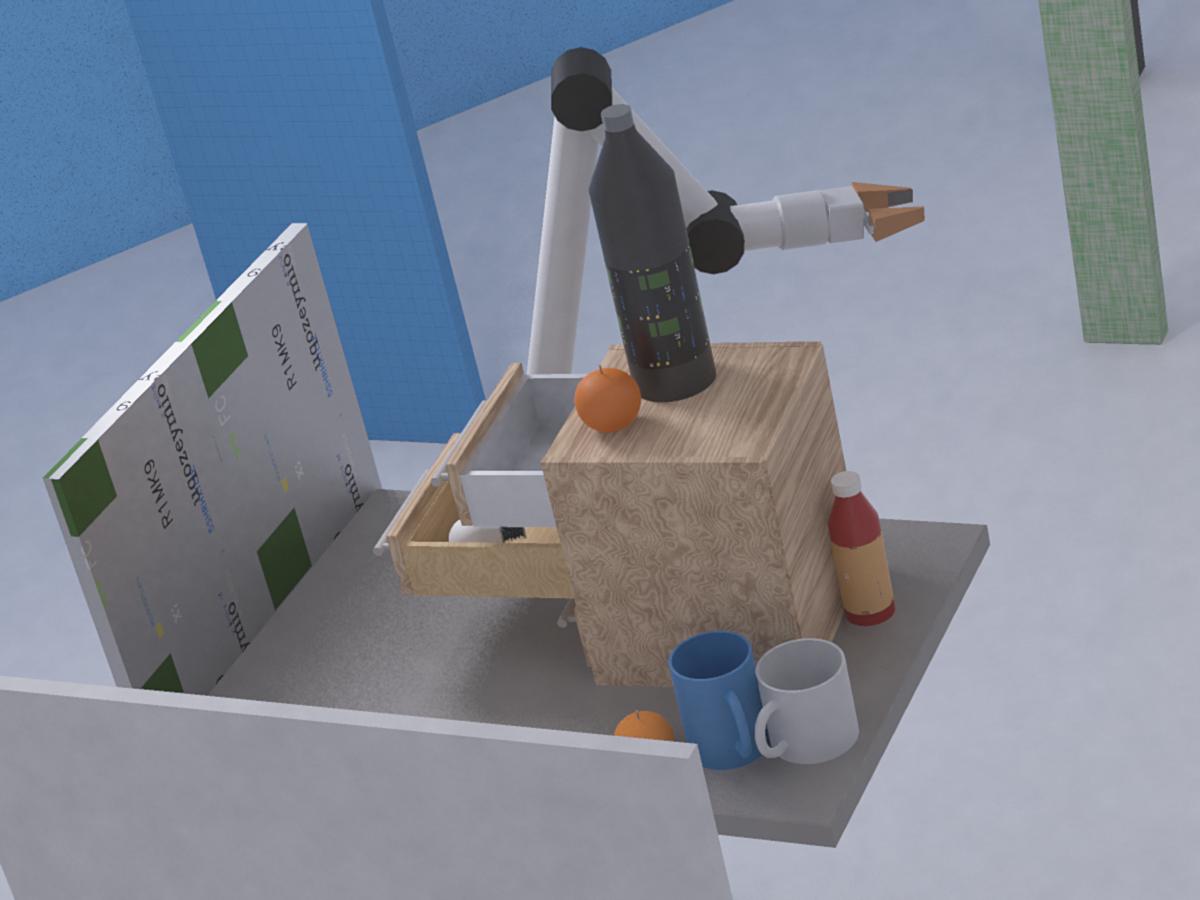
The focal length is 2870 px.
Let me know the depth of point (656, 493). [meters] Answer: 2.87 metres
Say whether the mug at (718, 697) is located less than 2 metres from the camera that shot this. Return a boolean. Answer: false
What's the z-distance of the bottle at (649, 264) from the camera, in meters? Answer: 2.87 metres
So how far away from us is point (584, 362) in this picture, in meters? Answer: 5.14 metres
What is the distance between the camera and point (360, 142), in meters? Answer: 4.70 metres
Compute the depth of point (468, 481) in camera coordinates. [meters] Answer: 2.96 metres
